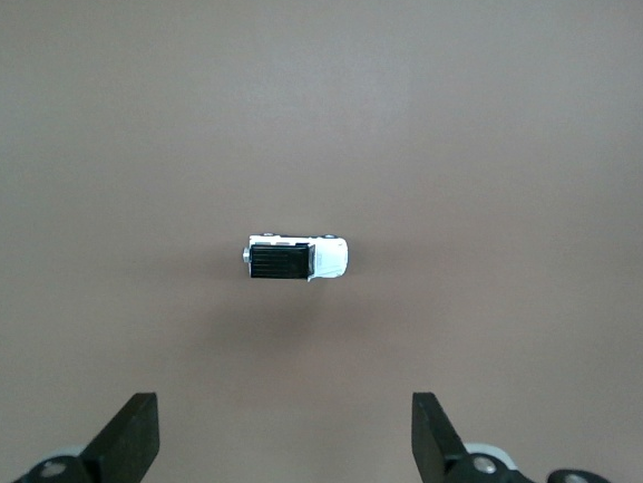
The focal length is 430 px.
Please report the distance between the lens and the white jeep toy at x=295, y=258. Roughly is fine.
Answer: That's 53 centimetres.
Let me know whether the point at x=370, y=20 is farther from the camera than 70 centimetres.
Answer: no
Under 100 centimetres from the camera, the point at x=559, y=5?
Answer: yes
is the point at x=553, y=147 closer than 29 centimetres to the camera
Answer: no
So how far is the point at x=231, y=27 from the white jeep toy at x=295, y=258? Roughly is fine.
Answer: 29 centimetres or so.
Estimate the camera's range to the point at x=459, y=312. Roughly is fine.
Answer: Roughly 60 centimetres from the viewpoint.
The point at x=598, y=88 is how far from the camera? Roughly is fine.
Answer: Somewhere near 56 centimetres.
